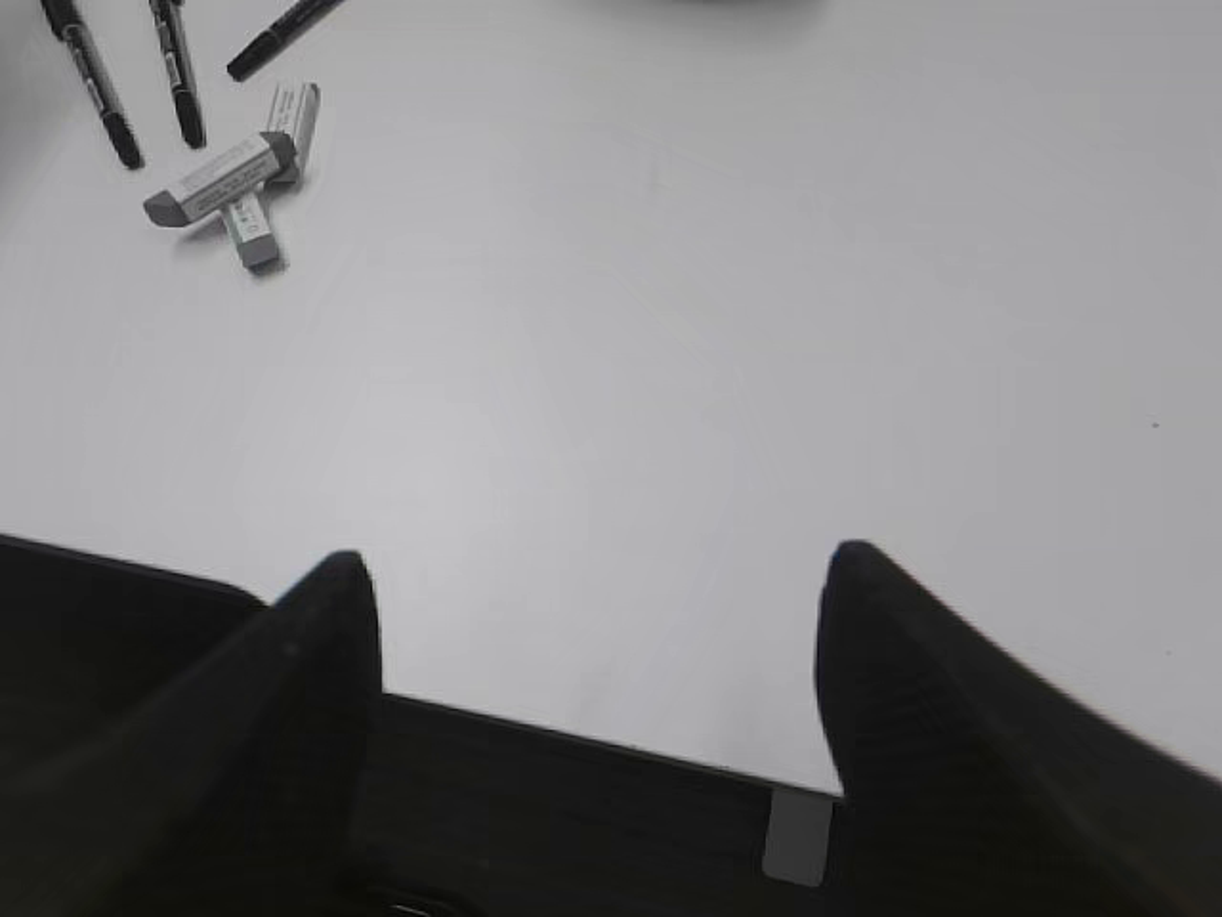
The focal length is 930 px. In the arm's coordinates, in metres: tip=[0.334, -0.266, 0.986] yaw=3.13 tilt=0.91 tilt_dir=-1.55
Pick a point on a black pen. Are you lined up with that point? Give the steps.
Black pen: at (107, 113)
Spot straight below the gripper: (622, 847)
Offset right in the picture ~ -0.224 m
Offset up in the picture ~ 0.289 m
Picture right, in the arm's axes = (cos(yaw), sin(yaw)) = (cos(3.13), sin(3.13)) = (-1.000, 0.012)
Picture up, in the arm's axes = (-sin(yaw), cos(yaw)) = (-0.012, -1.000)
Move = offset right * picture right + offset up * picture up = -0.224 * (-1.000, 0.012) + 0.289 * (-0.012, -1.000) = (0.221, -0.292) m
New position = tip + move = (0.334, -0.266) + (0.221, -0.292) = (0.555, -0.558) m
Length of the move = sqrt(0.221**2 + (-0.292)**2) = 0.366 m
Lined up (within 0.02 m)? 0.366 >= 0.02, so no
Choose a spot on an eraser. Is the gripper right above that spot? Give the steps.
Eraser: at (249, 163)
Spot straight below the gripper: (622, 847)
Offset right in the picture ~ -0.150 m
Offset up in the picture ~ 0.246 m
Picture right, in the arm's axes = (cos(yaw), sin(yaw)) = (cos(3.13), sin(3.13)) = (-1.000, 0.012)
Picture up, in the arm's axes = (-sin(yaw), cos(yaw)) = (-0.012, -1.000)
Move = offset right * picture right + offset up * picture up = -0.150 * (-1.000, 0.012) + 0.246 * (-0.012, -1.000) = (0.147, -0.248) m
New position = tip + move = (0.334, -0.266) + (0.147, -0.248) = (0.481, -0.514) m
Length of the move = sqrt(0.147**2 + (-0.248)**2) = 0.288 m
Lined up (within 0.02 m)? 0.288 >= 0.02, so no
